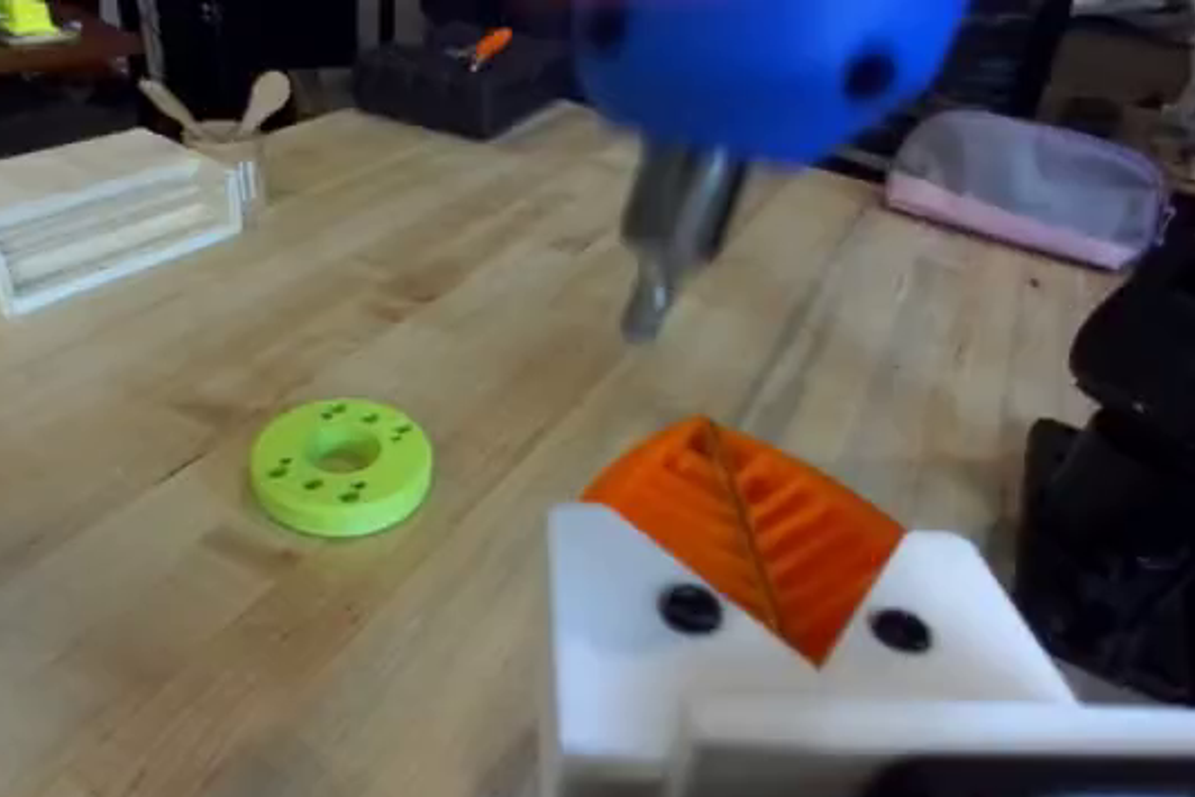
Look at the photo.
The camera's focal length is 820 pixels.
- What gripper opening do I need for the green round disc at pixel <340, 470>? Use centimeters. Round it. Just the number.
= 9
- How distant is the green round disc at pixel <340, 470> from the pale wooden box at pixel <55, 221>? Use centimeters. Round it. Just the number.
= 29
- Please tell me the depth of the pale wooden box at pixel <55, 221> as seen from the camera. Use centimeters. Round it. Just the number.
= 53
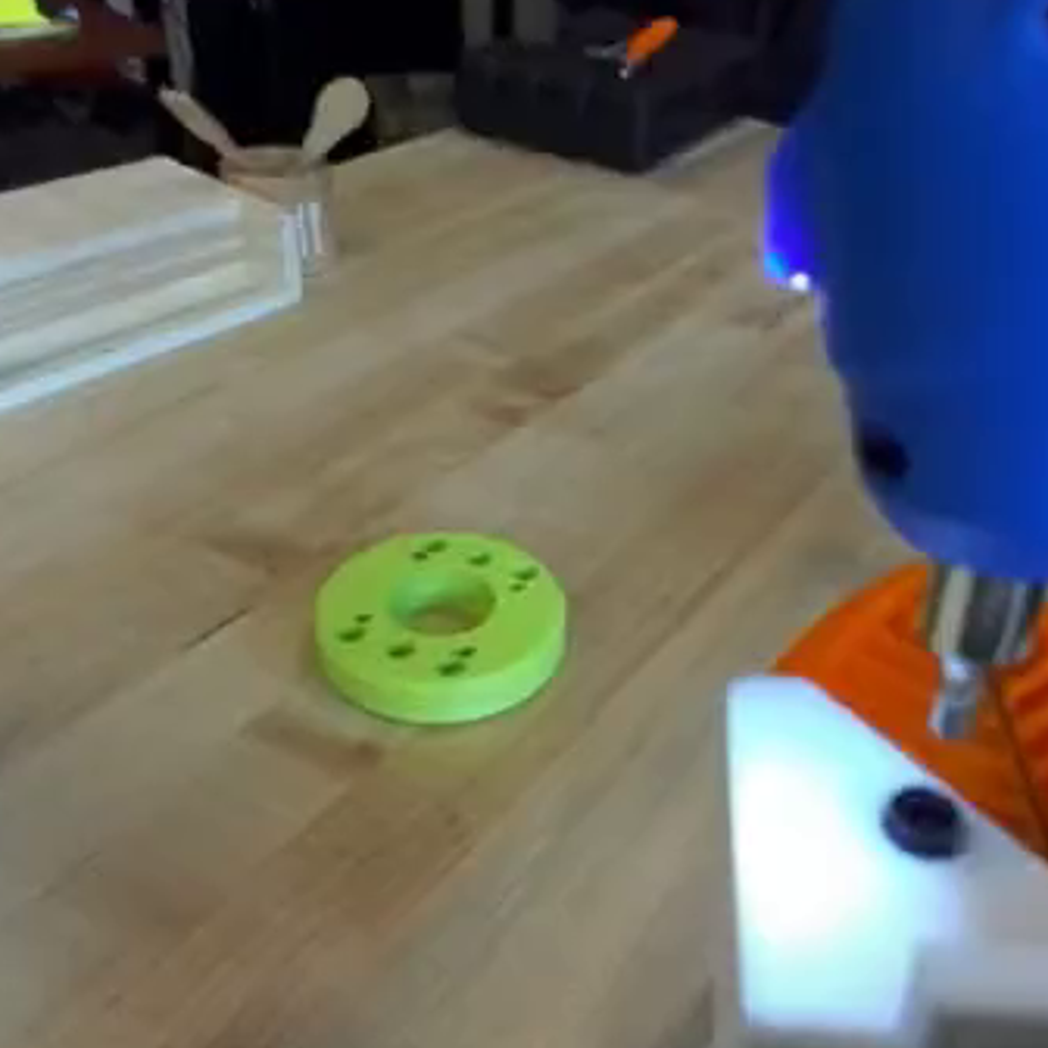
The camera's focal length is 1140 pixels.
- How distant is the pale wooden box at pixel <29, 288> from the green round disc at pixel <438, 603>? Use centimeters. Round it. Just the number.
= 28
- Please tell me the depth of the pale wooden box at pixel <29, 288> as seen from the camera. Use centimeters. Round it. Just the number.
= 53
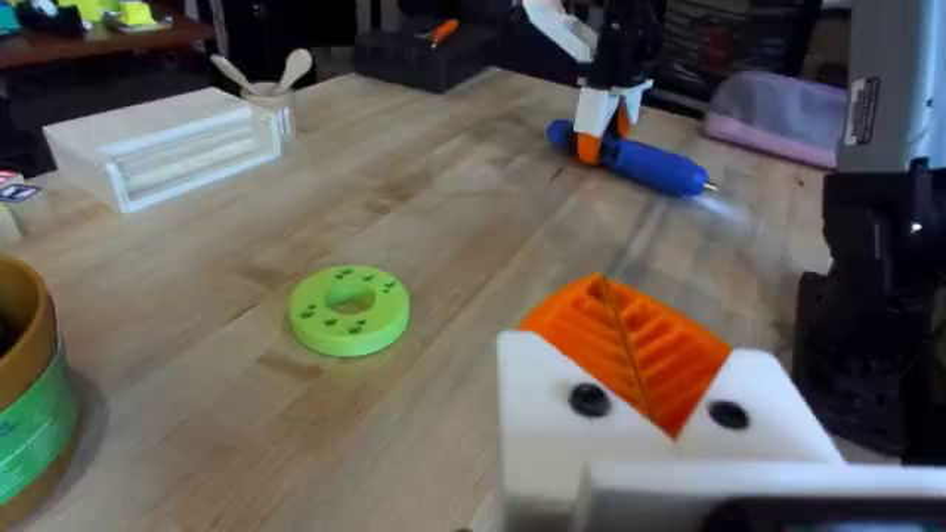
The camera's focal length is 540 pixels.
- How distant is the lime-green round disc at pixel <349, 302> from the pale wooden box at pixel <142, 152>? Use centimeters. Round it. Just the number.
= 28
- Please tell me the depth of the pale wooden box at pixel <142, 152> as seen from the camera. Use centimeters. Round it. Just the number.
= 52
